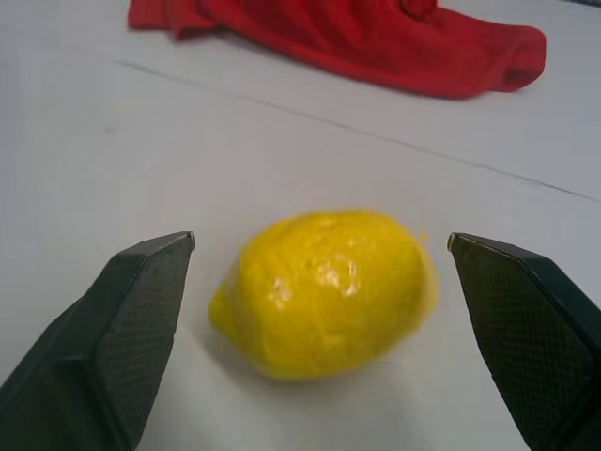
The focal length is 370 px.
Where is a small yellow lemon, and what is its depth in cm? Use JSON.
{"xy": [324, 292], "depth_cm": 10.3}
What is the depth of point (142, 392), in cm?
6.7
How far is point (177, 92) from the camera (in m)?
0.257
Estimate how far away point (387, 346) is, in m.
0.112
